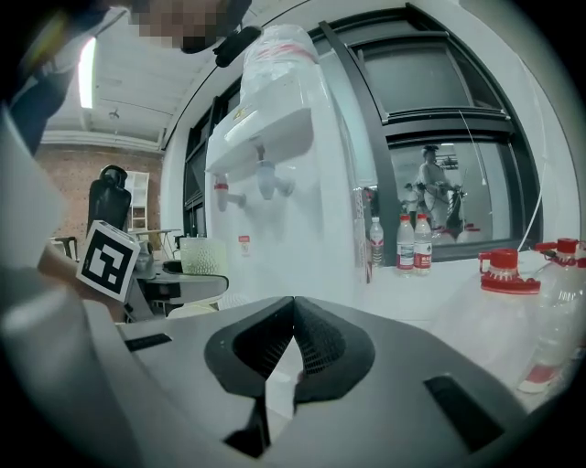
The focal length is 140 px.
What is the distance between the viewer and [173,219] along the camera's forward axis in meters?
1.711

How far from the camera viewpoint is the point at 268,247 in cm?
23.7

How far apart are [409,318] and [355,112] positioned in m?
0.997

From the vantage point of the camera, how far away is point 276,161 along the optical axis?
21.0cm

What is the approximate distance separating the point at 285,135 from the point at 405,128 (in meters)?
0.711

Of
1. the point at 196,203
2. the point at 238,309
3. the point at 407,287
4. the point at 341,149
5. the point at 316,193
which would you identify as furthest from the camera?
the point at 196,203

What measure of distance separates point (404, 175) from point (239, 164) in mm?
797

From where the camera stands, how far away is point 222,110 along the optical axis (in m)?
1.438

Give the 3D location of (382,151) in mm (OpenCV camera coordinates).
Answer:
(417, -380, 544)

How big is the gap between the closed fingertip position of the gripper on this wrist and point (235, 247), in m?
0.210

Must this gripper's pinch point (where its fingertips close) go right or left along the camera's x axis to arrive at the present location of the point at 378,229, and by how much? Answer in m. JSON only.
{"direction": "right", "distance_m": 0.371}

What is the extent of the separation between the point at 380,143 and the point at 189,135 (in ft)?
9.541

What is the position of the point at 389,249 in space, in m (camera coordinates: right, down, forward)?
(0.423, 0.087, 0.547)

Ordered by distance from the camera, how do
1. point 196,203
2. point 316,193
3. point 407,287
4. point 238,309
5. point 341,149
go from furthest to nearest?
point 196,203
point 407,287
point 316,193
point 341,149
point 238,309

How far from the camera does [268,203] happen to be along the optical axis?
22.8 cm

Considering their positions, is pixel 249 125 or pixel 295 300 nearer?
pixel 295 300

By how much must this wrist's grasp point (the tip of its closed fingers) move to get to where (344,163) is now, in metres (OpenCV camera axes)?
(0.062, -0.128, 0.033)

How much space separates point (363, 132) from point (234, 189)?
774 millimetres

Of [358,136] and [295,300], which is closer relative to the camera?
[295,300]

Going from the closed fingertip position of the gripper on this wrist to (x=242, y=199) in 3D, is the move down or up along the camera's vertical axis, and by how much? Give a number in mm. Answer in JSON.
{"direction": "up", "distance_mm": 114}

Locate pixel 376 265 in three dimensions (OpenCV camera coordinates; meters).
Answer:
(0.368, 0.157, 0.561)

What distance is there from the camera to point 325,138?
14.4cm

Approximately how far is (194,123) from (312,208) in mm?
3024

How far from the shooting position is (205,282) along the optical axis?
0.146m

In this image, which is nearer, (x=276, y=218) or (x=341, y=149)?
(x=341, y=149)

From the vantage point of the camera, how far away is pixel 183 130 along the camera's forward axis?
1732mm

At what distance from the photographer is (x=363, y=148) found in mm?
649
